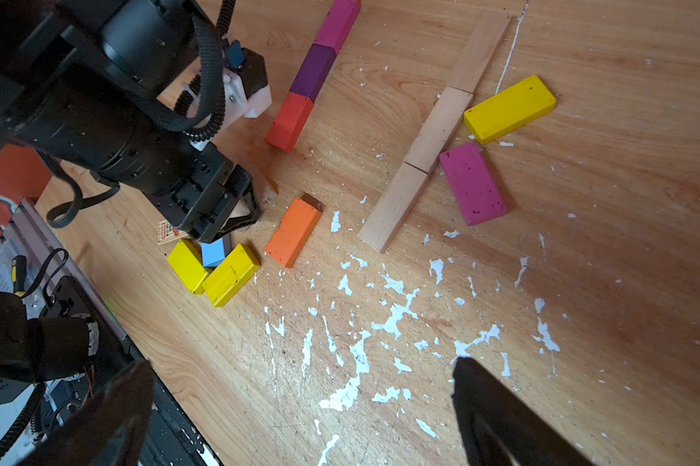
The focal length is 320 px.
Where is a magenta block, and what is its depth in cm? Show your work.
Location: (472, 183)
Edge pixels: (458, 146), (487, 220)
Apparent size = sqrt((487 - 458)^2 + (220 - 146)^2) = 79 px
Real size: about 6.1 cm
Distance from the camera = focal length * real size / apparent size = 320 * 6.1 / 79 = 24.7 cm
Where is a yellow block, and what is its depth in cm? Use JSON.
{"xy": [508, 107], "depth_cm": 26.1}
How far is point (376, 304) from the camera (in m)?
0.271
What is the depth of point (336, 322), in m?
0.280
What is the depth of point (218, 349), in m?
0.319
